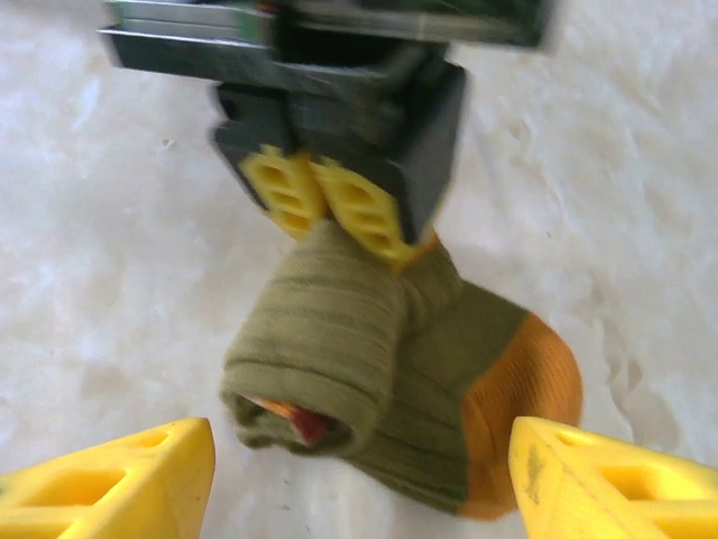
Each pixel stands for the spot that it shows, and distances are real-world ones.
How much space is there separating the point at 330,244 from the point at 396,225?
24mm

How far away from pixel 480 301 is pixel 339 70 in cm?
11.4

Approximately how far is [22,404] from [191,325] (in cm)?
5.7

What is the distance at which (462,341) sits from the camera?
0.166 m

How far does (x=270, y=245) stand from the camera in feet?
0.591

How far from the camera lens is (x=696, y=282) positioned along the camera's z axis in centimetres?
22.2

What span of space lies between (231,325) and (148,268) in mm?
38

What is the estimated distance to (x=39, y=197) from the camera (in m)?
0.167

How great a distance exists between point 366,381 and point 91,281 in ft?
0.365

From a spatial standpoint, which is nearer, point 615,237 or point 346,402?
point 346,402

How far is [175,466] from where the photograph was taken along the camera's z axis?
0.238 feet

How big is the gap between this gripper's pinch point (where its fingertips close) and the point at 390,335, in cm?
4.4

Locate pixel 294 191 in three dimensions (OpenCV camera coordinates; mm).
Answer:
(-18, -24, 126)

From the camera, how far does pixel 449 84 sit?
4.66 inches

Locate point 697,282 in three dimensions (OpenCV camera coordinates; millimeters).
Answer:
(172, 4, 222)

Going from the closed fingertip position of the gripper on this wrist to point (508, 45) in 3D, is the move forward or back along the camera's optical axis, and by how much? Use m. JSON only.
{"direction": "back", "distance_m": 0.020}

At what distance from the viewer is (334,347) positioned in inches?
4.79

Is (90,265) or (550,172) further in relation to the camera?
(550,172)

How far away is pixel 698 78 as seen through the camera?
0.286 meters

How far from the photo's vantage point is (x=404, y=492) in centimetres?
15.4

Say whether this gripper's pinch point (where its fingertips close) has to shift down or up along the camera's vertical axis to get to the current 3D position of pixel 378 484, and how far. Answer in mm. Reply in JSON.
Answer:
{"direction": "down", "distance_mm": 39}

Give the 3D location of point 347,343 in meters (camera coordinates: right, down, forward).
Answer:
(-0.003, 0.019, 0.123)

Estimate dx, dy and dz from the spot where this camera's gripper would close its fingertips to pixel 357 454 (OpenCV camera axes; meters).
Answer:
(-0.001, 0.025, 0.056)

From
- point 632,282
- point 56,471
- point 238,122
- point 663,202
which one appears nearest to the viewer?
point 56,471

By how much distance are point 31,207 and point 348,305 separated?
131 mm

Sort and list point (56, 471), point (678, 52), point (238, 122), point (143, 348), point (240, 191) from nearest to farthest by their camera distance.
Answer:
1. point (56, 471)
2. point (238, 122)
3. point (143, 348)
4. point (240, 191)
5. point (678, 52)

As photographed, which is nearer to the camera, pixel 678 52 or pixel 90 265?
pixel 90 265
